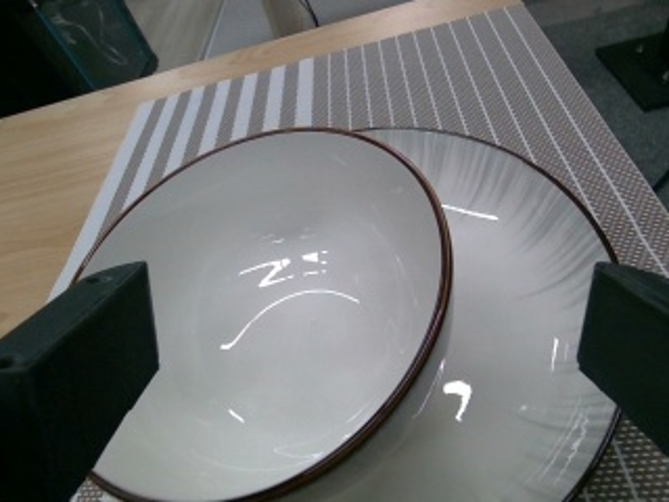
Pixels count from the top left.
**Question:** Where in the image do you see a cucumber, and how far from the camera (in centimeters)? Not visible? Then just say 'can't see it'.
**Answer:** can't see it

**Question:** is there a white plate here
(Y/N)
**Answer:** Y

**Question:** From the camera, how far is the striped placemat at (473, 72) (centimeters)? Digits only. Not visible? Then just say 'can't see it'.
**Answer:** 28.4

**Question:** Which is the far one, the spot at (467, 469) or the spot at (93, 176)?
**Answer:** spot at (93, 176)

